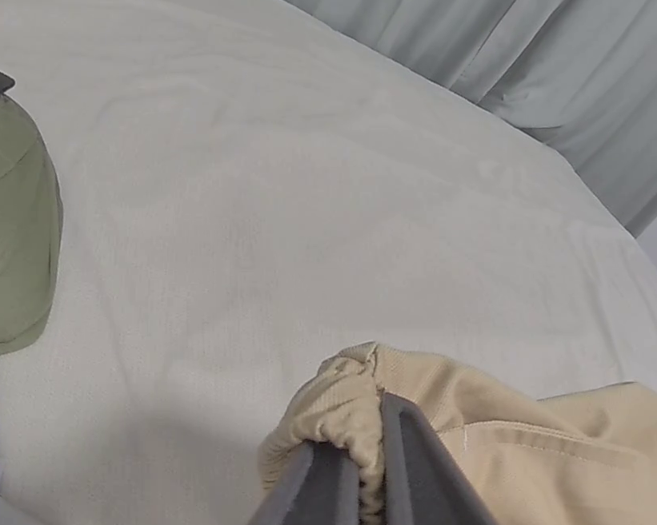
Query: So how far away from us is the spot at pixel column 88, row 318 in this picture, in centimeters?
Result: Roughly 20.8 cm
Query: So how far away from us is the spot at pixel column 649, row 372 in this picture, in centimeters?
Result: Roughly 46.8 cm
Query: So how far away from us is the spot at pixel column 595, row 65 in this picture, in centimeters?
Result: Roughly 114.4 cm
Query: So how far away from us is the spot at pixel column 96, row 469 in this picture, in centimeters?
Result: Roughly 16.5 cm
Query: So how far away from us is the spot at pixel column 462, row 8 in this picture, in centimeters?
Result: Roughly 103.6 cm
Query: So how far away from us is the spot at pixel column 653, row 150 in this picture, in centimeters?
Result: Roughly 144.2 cm
